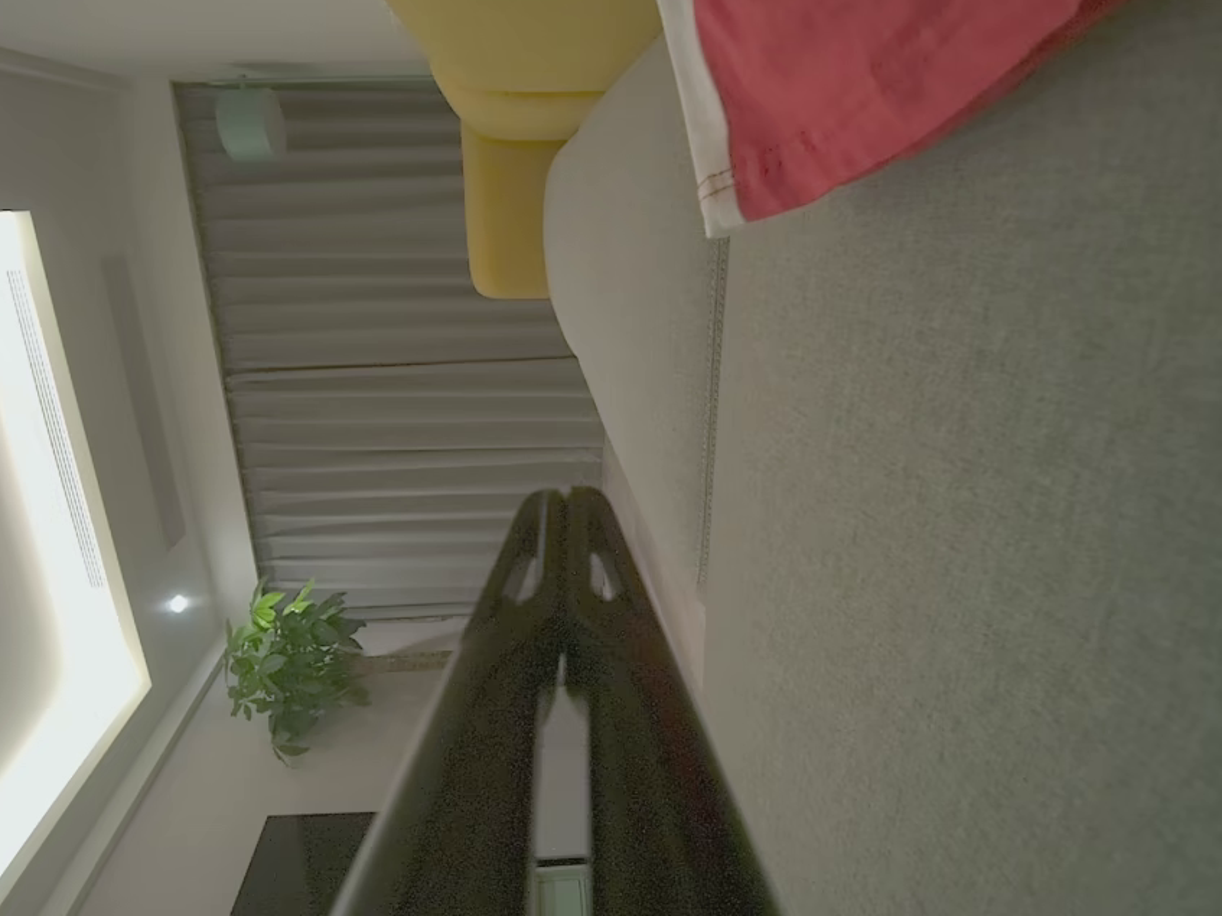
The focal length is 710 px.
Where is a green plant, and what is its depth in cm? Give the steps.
Position in the image: (290, 646)
Endpoints: (233, 712), (353, 617)
Apparent span = sqrt((353 - 233)**2 + (712 - 617)**2) = 153 px
True span ~ 70.0 cm
Depth = focal length * true span / apparent span = 710 * 70.0 / 153 = 324.8 cm
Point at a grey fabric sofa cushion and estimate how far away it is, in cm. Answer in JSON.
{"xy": [1092, 586], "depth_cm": 14.1}
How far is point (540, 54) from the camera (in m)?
1.032
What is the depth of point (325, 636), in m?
3.493
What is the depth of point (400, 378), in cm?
384.9
